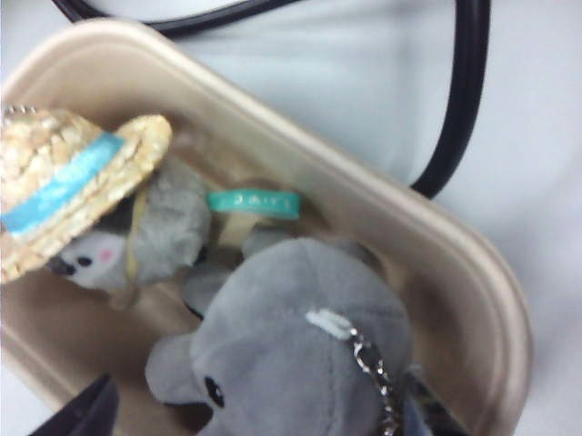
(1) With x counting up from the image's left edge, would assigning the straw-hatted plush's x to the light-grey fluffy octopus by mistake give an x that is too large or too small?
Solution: too small
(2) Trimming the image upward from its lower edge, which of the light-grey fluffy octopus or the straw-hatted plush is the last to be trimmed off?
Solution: the straw-hatted plush
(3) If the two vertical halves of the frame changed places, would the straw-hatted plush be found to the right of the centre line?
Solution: yes
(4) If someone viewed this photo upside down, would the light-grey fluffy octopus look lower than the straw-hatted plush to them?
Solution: no
